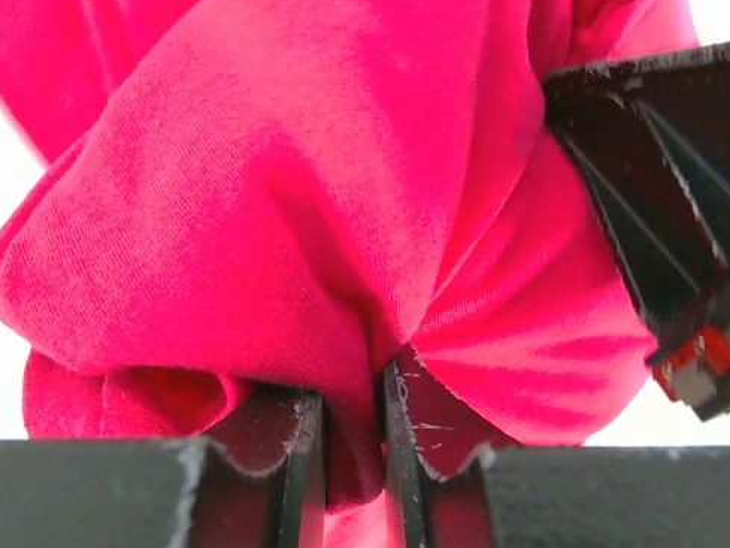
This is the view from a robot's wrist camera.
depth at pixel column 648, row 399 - 0.312 m
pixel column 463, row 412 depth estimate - 0.089 m
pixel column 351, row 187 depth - 0.109 m
